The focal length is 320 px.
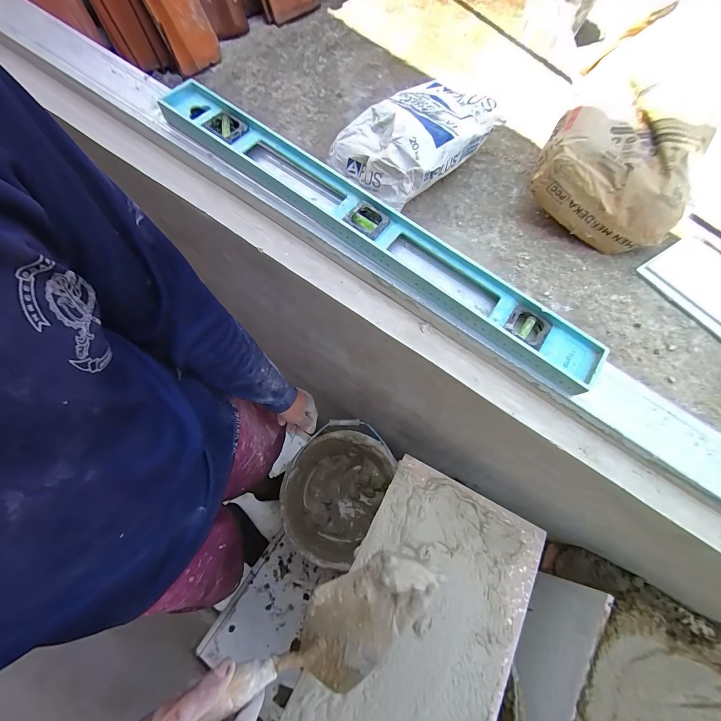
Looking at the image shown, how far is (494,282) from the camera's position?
0.37 metres

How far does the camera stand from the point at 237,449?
1.845 ft

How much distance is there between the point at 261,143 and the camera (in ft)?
1.38

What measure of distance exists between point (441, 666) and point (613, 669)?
225mm

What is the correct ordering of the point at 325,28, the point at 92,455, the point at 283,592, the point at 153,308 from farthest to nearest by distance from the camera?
the point at 325,28
the point at 283,592
the point at 153,308
the point at 92,455

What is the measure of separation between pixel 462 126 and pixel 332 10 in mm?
1152

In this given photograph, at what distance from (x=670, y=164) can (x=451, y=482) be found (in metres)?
0.78

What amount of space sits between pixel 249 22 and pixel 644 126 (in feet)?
4.76

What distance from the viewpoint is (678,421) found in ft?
1.16

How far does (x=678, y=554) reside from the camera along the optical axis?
399 mm

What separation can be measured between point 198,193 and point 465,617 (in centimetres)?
68.8

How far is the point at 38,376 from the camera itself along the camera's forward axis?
0.18 meters

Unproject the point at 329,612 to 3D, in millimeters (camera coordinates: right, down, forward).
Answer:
(-36, 285, 367)

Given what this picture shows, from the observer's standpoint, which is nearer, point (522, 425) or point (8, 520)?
point (8, 520)

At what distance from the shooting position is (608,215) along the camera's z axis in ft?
2.30

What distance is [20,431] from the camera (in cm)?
17.7

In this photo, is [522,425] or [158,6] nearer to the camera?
[522,425]

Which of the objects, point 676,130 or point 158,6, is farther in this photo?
point 158,6

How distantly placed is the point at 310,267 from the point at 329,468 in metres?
0.63

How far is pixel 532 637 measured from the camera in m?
0.61

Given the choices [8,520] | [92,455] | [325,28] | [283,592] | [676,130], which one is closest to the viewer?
[8,520]

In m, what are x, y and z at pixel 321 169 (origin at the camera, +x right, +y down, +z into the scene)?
(-0.048, -0.234, 0.398)

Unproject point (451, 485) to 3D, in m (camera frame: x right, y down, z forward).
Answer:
(0.147, 0.201, 0.523)
